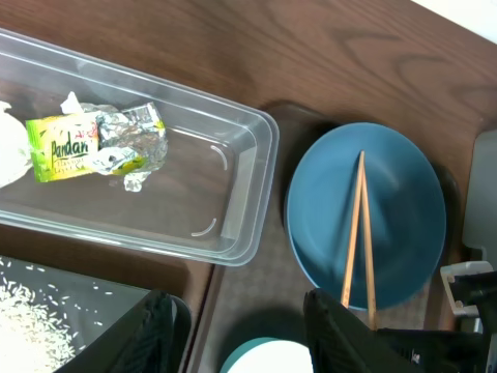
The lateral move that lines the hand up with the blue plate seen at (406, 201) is 21 cm right.
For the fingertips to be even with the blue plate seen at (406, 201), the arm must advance 29 cm.
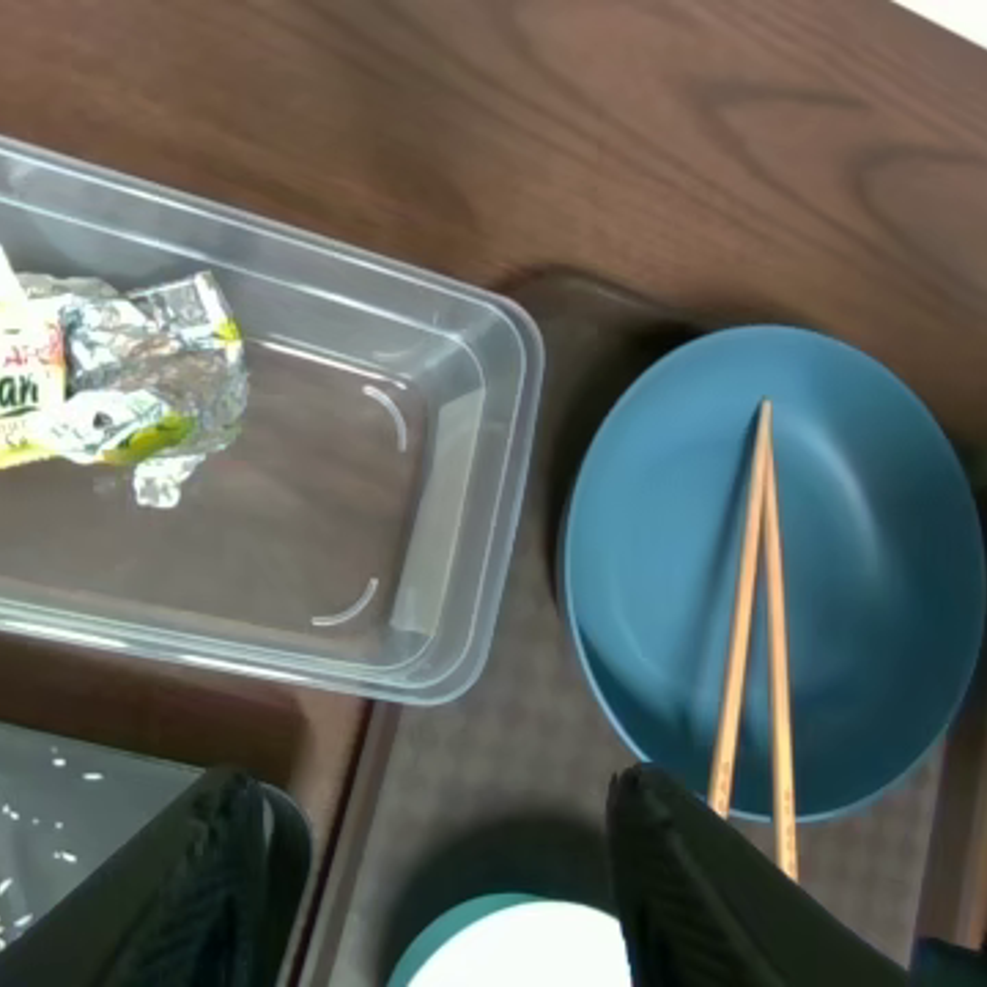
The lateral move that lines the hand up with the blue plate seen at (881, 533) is 21 cm right.
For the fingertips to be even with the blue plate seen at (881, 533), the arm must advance 29 cm.
